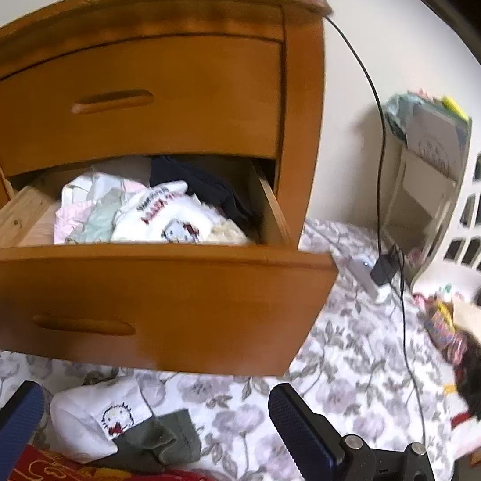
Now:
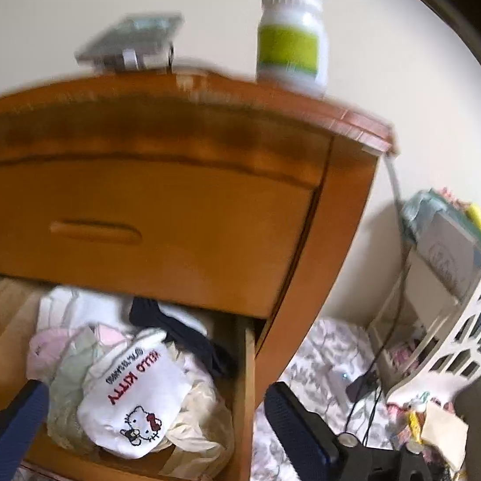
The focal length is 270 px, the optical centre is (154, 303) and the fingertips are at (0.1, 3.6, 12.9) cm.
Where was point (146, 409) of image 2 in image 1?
[181, 221]
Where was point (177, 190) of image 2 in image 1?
[176, 55]
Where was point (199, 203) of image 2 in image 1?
[195, 62]
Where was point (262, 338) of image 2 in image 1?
[276, 181]
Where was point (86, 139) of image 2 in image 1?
[99, 33]
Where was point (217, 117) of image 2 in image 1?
[194, 3]
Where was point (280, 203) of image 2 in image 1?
[257, 55]
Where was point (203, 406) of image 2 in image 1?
[234, 236]
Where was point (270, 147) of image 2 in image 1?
[237, 18]
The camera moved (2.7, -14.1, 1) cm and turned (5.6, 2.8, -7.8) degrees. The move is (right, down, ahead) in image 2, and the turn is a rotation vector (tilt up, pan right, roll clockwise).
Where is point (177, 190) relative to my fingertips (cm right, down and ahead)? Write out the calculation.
Match in image 1: (176, 55)
Lens distortion: too large to triangulate
Depth ≈ 20.5 cm
Right of the camera ≈ 1.9 cm
Down from the camera ≈ -9.1 cm
Offset = (right, down, depth) - fingertips = (1.9, -9.1, 20.5) - (0.1, 3.6, 12.9) = (1.8, -12.7, 7.6) cm
If I closed now, would that point be between the fingertips? no
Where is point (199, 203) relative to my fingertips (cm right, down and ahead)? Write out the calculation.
Match in image 1: (195, 62)
Lens distortion: too large to triangulate
Depth ≈ 20.8 cm
Right of the camera ≈ 3.7 cm
Down from the camera ≈ -8.1 cm
Offset = (right, down, depth) - fingertips = (3.7, -8.1, 20.8) - (0.1, 3.6, 12.9) = (3.6, -11.7, 7.9) cm
If I closed now, would that point be between the fingertips? no
